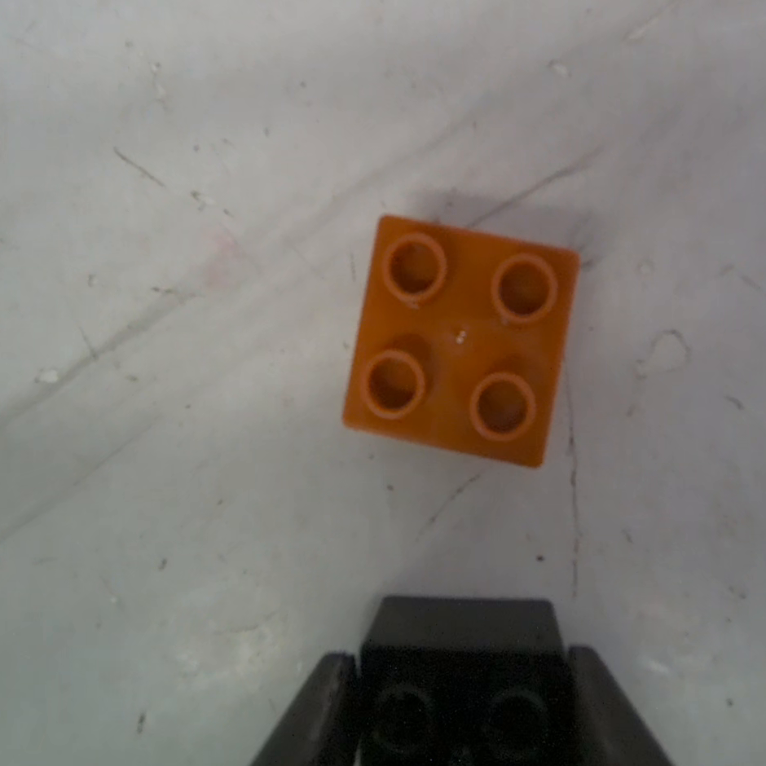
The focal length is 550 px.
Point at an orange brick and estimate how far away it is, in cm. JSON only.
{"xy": [460, 342], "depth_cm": 8.4}
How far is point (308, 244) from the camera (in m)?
0.106
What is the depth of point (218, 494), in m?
0.107
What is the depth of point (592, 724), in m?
0.075
